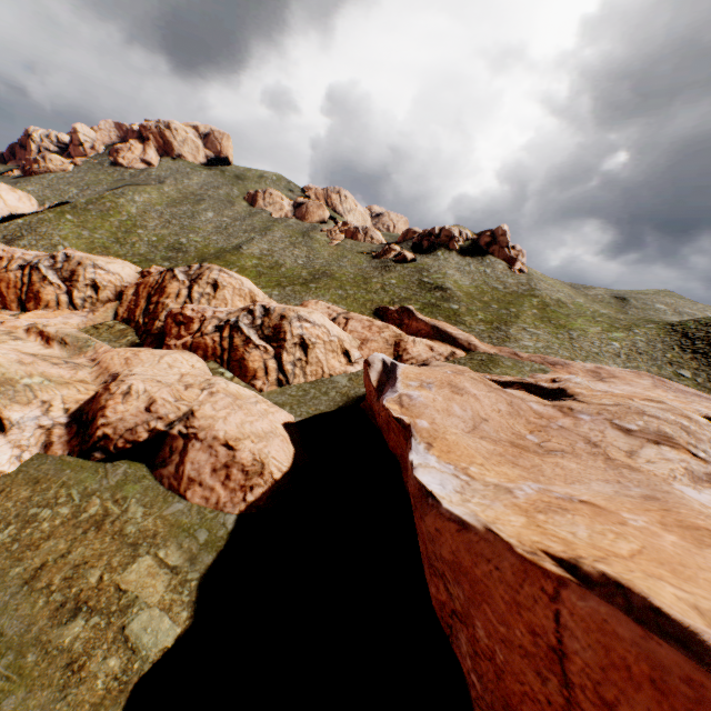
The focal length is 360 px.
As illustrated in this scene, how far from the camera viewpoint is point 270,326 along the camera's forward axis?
33.8 metres

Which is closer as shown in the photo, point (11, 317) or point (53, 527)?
point (53, 527)

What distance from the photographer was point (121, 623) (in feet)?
45.2

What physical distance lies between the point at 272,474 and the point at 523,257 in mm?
73209

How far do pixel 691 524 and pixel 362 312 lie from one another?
4403 cm

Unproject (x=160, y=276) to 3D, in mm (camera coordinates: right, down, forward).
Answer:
(-24234, -9873, 44188)

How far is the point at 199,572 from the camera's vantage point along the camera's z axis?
1581 centimetres

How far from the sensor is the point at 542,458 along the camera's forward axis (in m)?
15.3

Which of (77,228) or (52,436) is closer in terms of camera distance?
(52,436)

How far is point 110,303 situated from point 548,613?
1957 inches

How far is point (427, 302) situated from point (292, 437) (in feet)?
122

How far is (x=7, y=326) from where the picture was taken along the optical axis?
33250 mm

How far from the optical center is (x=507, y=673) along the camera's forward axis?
817 cm

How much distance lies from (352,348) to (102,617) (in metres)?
27.5

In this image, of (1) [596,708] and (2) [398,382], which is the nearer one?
(1) [596,708]

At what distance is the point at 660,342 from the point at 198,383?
173 ft

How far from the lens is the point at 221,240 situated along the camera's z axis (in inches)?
2997

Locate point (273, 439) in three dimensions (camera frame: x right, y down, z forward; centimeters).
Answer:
(-515, 529, 2244)

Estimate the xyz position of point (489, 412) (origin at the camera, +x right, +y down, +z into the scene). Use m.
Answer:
(7.19, 3.07, 19.09)

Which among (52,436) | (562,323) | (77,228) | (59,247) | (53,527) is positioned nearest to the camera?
(53,527)

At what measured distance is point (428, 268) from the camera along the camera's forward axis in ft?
227

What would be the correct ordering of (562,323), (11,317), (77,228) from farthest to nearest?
(77,228)
(562,323)
(11,317)

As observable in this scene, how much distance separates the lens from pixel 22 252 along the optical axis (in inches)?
1764
